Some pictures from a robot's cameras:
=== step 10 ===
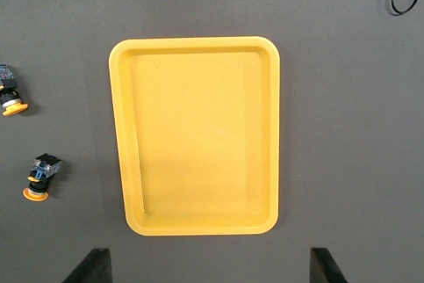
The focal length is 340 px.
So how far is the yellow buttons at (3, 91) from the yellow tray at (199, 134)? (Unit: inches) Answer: 13
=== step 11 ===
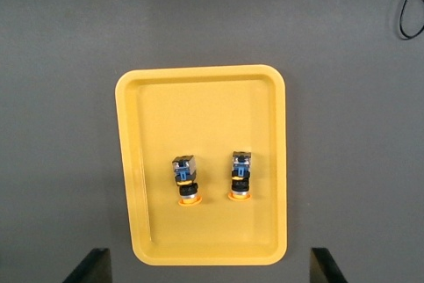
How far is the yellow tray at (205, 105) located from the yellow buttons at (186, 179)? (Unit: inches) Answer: 5
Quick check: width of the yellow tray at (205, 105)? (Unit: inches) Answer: 10
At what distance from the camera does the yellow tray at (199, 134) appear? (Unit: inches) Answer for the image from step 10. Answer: 23
